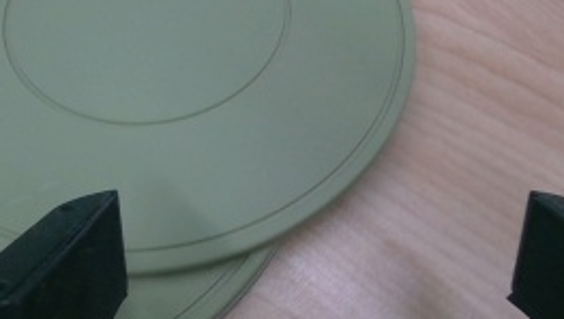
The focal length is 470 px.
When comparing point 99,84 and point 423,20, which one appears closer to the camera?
point 99,84

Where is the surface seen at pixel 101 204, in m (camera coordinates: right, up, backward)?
(-0.031, -0.008, -0.080)

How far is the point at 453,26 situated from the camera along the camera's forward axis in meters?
0.165

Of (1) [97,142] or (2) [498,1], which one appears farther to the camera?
(2) [498,1]

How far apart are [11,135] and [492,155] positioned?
0.137 meters

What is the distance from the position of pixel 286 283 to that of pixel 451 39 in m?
0.102

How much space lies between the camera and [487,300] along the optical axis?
0.123 metres

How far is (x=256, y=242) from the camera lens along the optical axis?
4.53 inches

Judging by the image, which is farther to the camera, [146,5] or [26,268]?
[146,5]

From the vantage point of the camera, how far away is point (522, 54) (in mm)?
161

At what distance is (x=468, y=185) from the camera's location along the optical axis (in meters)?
0.138

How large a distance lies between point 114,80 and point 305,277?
7.5 cm

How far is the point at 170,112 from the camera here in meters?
0.126

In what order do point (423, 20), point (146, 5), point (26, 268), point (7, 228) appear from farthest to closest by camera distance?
1. point (423, 20)
2. point (146, 5)
3. point (7, 228)
4. point (26, 268)

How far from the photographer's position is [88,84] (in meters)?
0.128

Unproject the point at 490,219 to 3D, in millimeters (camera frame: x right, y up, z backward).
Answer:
(60, -17, -134)

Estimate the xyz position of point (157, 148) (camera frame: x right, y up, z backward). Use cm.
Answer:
(-3.3, 0.3, -12.2)

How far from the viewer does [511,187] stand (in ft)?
0.455

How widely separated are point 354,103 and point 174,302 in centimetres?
7.2

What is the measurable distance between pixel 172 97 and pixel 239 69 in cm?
2.1

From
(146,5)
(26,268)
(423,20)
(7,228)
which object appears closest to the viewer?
(26,268)

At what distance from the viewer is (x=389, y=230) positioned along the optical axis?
131 millimetres

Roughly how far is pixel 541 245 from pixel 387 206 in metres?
0.054
